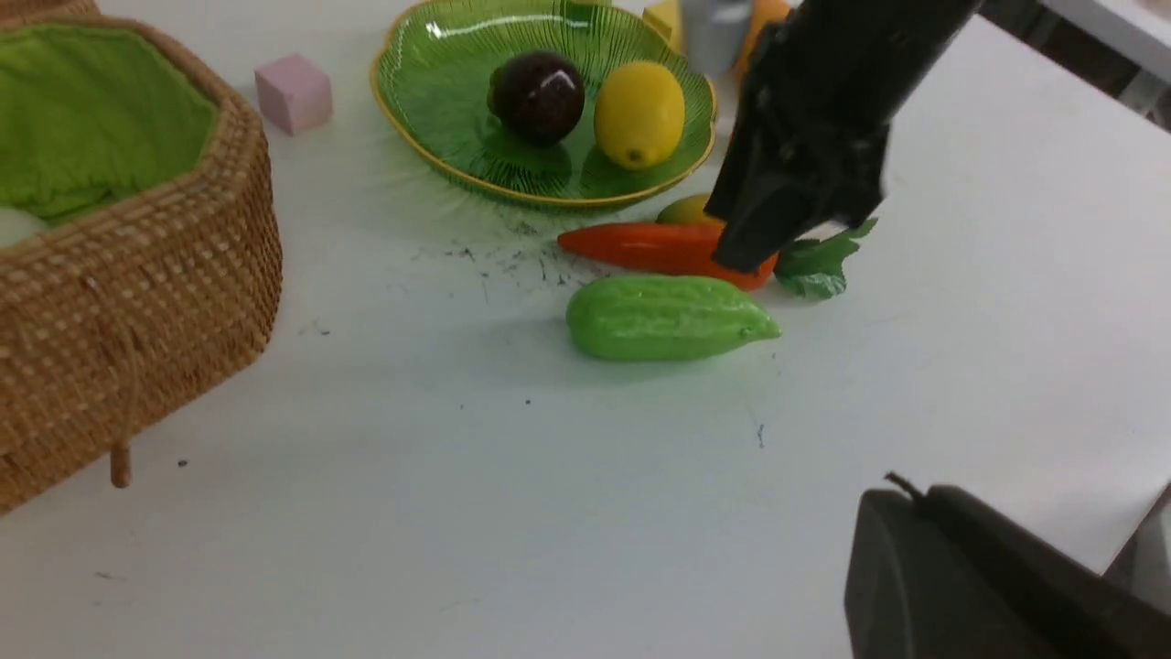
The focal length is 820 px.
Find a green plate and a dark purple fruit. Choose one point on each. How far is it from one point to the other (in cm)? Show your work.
Green plate: at (402, 102), depth ≈ 58.1 cm
Dark purple fruit: at (540, 84), depth ≈ 55.4 cm
Offset across the image ≈ 9.8 cm
Depth offset = 58.1 - 55.4 = 2.7 cm
Straight-line distance = √(offset across the image² + depth offset²) = √(9.8² + 2.7²) = 10.2 cm
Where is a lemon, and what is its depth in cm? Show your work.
Pixel: (639, 113)
Edge pixels: (636, 170), (644, 60)
Size in the image = √((644 - 636)² + (170 - 60)²) = 110 px
Real size ≈ 7.6 cm
Distance from the camera = focal length × real size / size in the image = 820 × 7.6 / 110 = 56.7 cm
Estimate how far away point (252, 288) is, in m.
0.410
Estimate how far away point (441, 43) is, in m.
0.621
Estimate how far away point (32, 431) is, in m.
0.357
